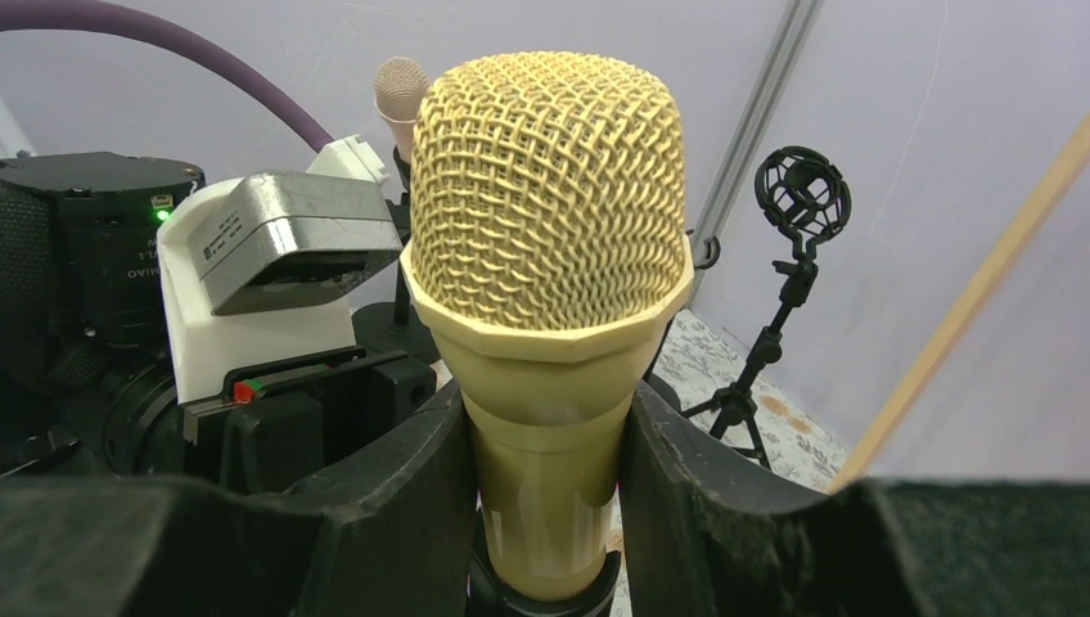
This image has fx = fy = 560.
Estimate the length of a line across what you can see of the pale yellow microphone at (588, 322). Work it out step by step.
Real size ≈ 3.8 cm
Endpoints: (433, 335), (673, 315)
Apparent size = √((673 - 433)² + (335 - 315)²) = 241 px
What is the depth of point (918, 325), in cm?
62.4
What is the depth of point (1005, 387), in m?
0.551
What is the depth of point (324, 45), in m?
0.535
